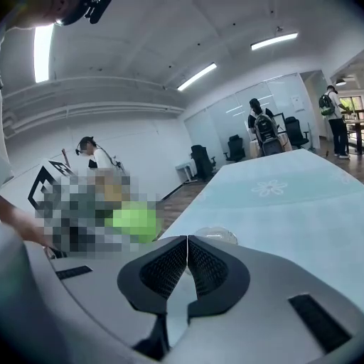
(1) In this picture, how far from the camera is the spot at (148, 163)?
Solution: The range from the camera to the spot at (148, 163) is 297.9 cm.
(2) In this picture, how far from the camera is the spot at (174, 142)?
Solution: The range from the camera to the spot at (174, 142) is 369.8 cm.
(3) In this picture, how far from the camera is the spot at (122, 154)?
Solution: The range from the camera to the spot at (122, 154) is 250.1 cm.
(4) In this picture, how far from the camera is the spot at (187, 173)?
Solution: The range from the camera to the spot at (187, 173) is 358.7 cm.
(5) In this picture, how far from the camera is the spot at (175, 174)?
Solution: The range from the camera to the spot at (175, 174) is 356.8 cm.
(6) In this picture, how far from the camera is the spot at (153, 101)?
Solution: The range from the camera to the spot at (153, 101) is 295.4 cm.
